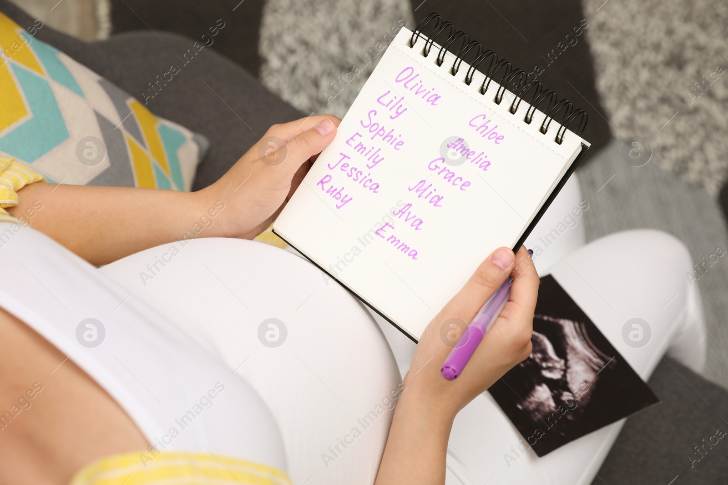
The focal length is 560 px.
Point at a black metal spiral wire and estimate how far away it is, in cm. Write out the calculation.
Pixel: (504, 81)
Edges: (418, 25), (582, 130)
Apparent span = √((582 - 418)² + (130 - 25)²) = 195 px
Physical span ≈ 13.8 cm
Distance from the camera = focal length × physical span / apparent span = 560 × 13.8 / 195 = 39.6 cm
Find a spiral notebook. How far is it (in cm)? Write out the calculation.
Pixel: (430, 174)
Edges: (334, 278), (523, 72)
Apparent span = √((523 - 334)² + (278 - 72)²) = 280 px
Physical span ≈ 19.9 cm
Distance from the camera = focal length × physical span / apparent span = 560 × 19.9 / 280 = 39.8 cm
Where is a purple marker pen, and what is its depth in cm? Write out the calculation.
Pixel: (476, 331)
Edges: (446, 377), (531, 251)
Apparent span = √((531 - 446)² + (377 - 251)²) = 152 px
Physical span ≈ 10.4 cm
Distance from the camera = focal length × physical span / apparent span = 560 × 10.4 / 152 = 38.3 cm
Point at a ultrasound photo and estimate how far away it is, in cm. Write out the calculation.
Pixel: (568, 377)
Edges: (552, 277), (569, 441)
Apparent span = √((569 - 552)² + (441 - 277)²) = 165 px
Physical span ≈ 14.6 cm
Distance from the camera = focal length × physical span / apparent span = 560 × 14.6 / 165 = 49.6 cm
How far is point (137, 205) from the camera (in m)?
0.477
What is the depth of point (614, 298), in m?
0.518
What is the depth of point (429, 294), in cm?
39.9
